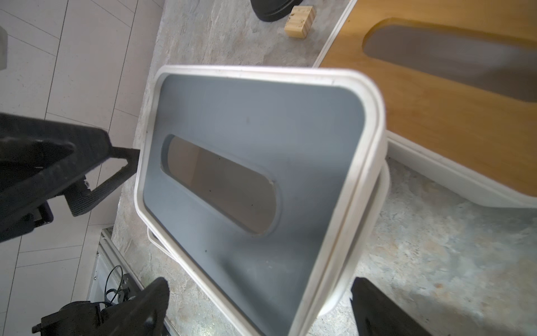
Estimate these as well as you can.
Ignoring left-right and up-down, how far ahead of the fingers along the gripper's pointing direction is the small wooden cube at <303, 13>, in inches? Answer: ~9.9 inches.
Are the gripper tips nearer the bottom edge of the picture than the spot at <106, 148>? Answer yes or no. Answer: Yes.
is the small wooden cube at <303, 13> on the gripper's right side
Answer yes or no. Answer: Yes.
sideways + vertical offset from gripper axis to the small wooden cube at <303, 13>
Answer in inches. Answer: Right: 2.1 inches; up: 6.3 inches.
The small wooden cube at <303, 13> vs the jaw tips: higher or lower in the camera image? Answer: Higher.
